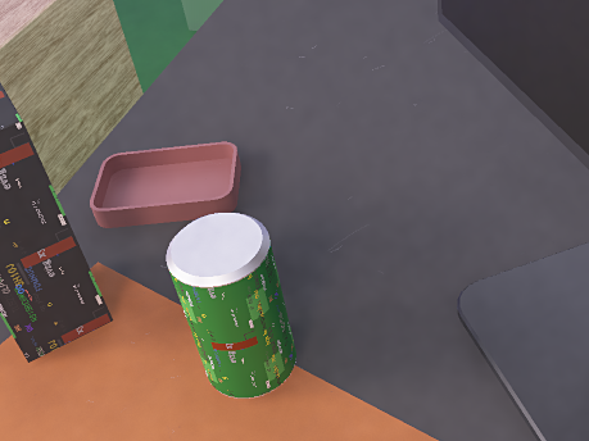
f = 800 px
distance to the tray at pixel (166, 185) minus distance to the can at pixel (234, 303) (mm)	259
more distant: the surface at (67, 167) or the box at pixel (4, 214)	surface at (67, 167)
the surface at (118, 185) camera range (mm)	764
